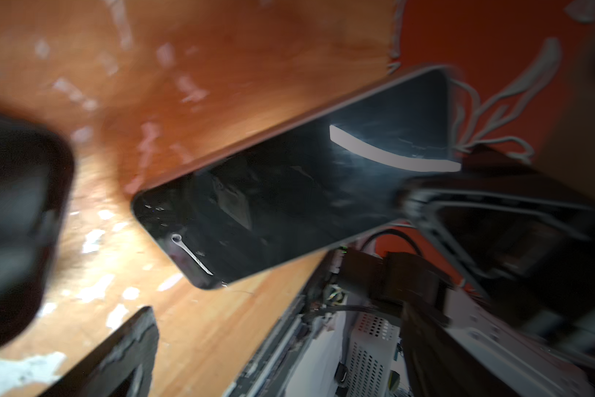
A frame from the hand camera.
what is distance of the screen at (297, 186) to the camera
11.5 cm
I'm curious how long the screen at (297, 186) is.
14.8 cm
